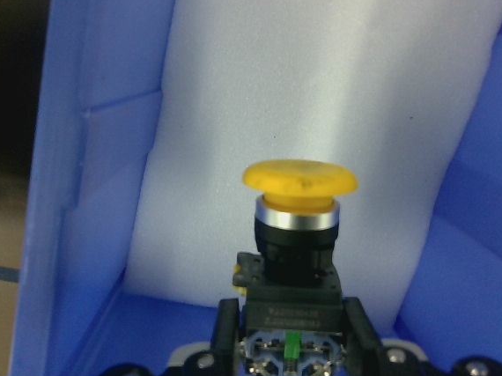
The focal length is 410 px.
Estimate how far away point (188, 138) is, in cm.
23.3
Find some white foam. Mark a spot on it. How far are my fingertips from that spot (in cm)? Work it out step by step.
Where the fingertips would meet: pixel (288, 321), depth ≈ 16.0 cm
White foam: pixel (350, 66), depth ≈ 22.6 cm
Ahead = object depth - fingertip depth = 22.6 - 16.0 = 6.6 cm
Right of the fingertips ≈ 3.9 cm
Down from the fingertips ≈ -11.7 cm
Straight-line distance = √(ahead² + right² + down²) = √(6.6² + 3.9² + (-11.7)²) = 14.0 cm
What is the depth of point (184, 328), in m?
0.239
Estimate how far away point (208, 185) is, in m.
0.240
